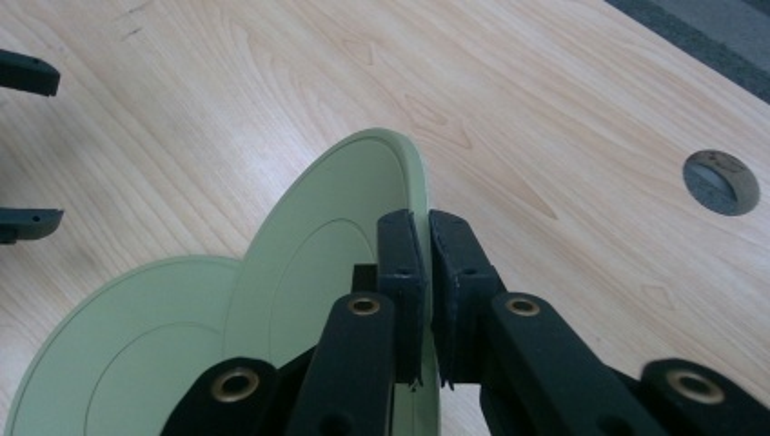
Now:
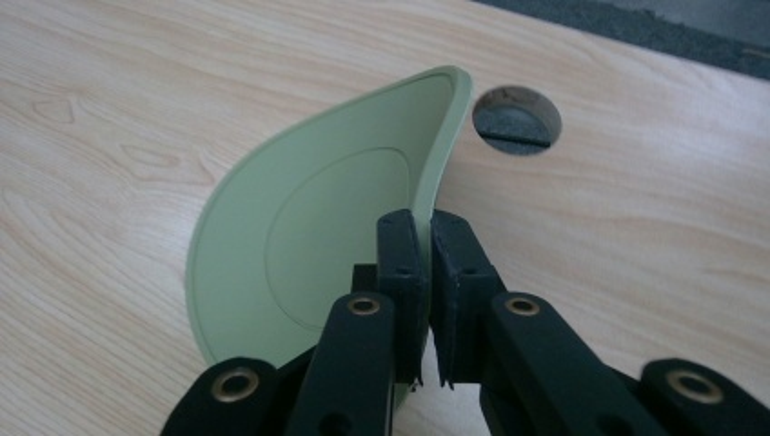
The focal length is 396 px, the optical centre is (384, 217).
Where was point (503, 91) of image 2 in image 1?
[713, 154]
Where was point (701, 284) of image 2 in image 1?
out of view
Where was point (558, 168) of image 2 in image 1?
[745, 233]
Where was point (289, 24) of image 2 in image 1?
[548, 38]
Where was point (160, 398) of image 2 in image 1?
hidden
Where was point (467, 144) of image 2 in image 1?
[673, 188]
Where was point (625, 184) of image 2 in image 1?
out of view
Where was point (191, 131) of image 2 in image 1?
[459, 102]
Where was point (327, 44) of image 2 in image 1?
[576, 66]
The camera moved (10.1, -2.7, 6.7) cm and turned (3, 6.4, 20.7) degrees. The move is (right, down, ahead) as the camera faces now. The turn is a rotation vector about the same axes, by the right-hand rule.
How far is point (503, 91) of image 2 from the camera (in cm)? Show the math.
In image 1: (713, 154)
Lens distortion: small
Without the rotation = (713, 154) rotated by (-3, -6.4, -20.7) degrees = (607, 84)
Disparity in x = 607 − 503 = 104 px
Pixels from centre = 607 − 384 = 223 px
Depth = (focal length × move right − pixels from centre × move ahead) / disparity = (396 × 10.1 − 223 × 6.7) / 104 = (3999.6 − 1494.1) / 104 = 2505.5 / 104 = 24.1 cm
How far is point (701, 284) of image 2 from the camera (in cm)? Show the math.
In image 1: out of view, so can't triangulate
Depth ≈ 18.2 cm
